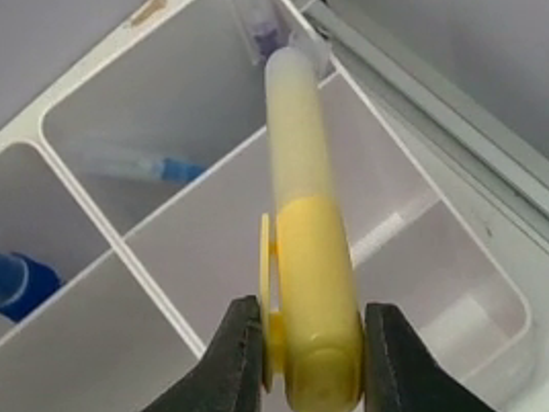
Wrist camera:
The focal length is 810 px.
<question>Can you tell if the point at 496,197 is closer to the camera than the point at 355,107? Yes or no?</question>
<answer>No.</answer>
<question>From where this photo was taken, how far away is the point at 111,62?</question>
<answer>Around 281mm.</answer>
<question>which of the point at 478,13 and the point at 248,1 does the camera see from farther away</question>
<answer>The more distant is the point at 478,13.</answer>
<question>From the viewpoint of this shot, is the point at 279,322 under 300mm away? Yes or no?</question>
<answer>Yes.</answer>
